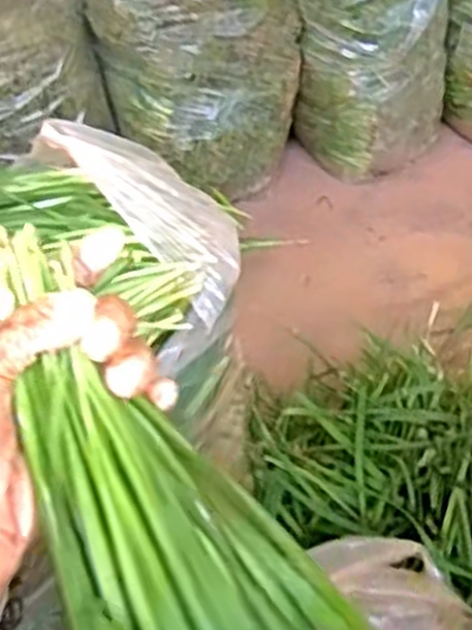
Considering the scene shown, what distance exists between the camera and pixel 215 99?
1.417 meters

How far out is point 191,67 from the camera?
1376 millimetres

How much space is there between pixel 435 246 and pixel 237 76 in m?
0.464

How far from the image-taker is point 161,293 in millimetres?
583

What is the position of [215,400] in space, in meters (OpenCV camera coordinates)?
(-0.018, 0.077, 0.773)

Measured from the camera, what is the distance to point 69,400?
1.080 feet

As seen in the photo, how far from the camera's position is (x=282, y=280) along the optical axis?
1351 millimetres

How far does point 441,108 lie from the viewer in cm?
157.7

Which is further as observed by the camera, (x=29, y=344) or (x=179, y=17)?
(x=179, y=17)

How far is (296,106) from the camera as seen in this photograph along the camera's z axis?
153.1 cm

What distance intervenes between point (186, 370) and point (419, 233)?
90.6 centimetres

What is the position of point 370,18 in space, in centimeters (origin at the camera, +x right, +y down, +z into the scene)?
(23.7, -52.6, 137.6)

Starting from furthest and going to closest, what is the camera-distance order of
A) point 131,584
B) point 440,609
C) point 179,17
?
1. point 179,17
2. point 440,609
3. point 131,584

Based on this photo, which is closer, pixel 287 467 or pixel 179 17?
pixel 287 467

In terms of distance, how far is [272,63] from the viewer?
1.433m

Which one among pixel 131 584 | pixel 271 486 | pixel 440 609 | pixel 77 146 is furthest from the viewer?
pixel 271 486

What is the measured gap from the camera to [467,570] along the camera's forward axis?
2.593 ft

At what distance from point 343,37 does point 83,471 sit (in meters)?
1.225

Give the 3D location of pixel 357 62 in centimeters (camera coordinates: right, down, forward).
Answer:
(22.0, -45.7, 141.5)

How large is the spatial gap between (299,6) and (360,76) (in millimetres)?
168

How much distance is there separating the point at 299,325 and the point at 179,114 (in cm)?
44.0

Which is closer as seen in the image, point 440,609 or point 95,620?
point 95,620

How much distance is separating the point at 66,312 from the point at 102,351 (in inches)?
0.84
